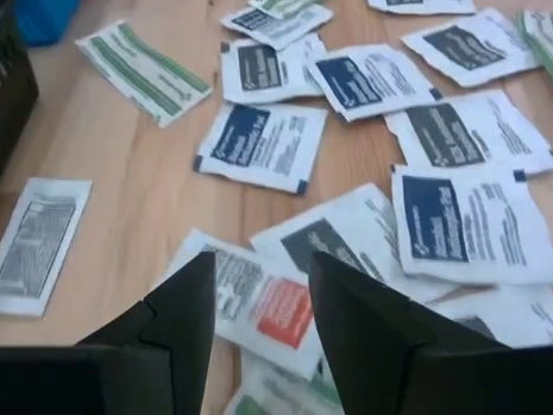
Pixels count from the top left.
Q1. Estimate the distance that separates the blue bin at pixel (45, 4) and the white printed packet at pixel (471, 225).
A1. It comes to 24cm.

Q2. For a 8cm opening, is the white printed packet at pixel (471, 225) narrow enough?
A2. yep

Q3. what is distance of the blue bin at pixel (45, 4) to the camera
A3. Approximately 22cm.

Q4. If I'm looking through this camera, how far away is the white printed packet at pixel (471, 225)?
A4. The depth is 14cm.

